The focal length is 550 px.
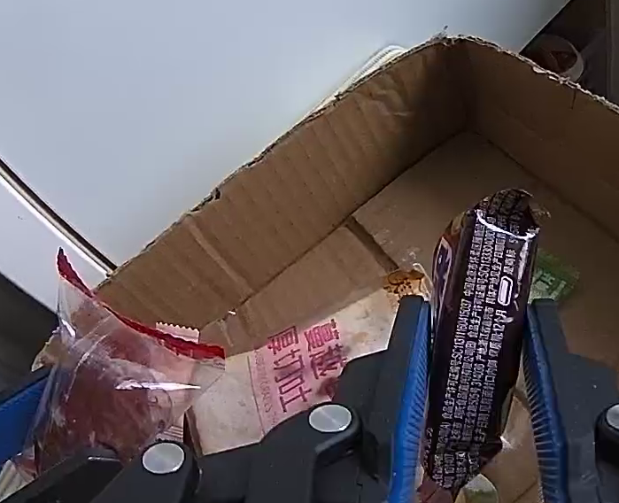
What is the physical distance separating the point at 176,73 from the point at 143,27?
0.034 metres

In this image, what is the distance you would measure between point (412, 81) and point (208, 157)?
0.134 metres

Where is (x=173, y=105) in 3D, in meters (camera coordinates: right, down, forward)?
(-0.077, -0.075, 0.286)

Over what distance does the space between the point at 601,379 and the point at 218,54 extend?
263 mm

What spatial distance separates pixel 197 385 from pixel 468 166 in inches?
7.23

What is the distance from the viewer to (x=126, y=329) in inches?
5.15

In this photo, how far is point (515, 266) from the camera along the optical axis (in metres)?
0.108

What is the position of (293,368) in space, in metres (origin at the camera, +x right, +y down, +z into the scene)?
(-0.007, 0.043, 0.198)

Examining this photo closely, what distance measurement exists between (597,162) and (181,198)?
22.8cm

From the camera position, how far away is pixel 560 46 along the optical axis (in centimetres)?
59.0

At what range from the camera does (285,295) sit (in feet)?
0.871

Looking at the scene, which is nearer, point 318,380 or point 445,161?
point 318,380

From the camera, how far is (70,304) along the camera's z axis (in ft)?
0.446

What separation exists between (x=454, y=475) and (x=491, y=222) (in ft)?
0.180

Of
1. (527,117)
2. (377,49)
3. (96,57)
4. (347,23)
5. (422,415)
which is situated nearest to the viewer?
(422,415)

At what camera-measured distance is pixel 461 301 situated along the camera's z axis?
109 millimetres

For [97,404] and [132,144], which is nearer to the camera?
[97,404]

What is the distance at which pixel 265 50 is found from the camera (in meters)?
0.304

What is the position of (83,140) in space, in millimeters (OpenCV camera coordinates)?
(-119, -51, 262)

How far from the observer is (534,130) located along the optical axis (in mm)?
223

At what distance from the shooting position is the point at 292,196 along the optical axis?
0.251 m

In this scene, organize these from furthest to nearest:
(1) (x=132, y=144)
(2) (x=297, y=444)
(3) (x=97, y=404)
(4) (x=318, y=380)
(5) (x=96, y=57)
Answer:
(1) (x=132, y=144) → (5) (x=96, y=57) → (4) (x=318, y=380) → (3) (x=97, y=404) → (2) (x=297, y=444)

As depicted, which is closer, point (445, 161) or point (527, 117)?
point (527, 117)
